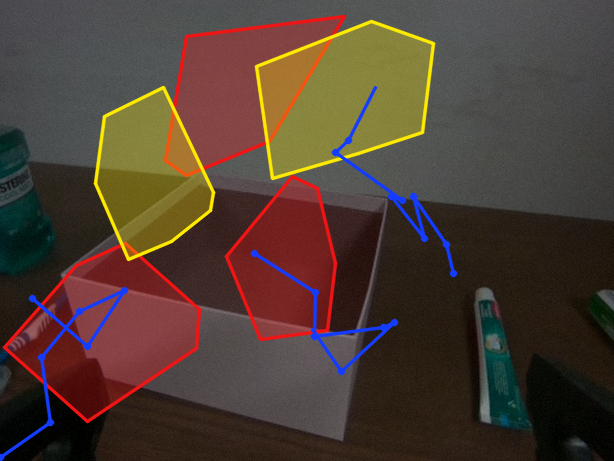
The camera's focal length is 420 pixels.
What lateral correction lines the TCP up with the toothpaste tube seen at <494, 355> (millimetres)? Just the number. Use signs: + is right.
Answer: +145
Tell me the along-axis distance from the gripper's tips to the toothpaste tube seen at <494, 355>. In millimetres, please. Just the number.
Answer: 180
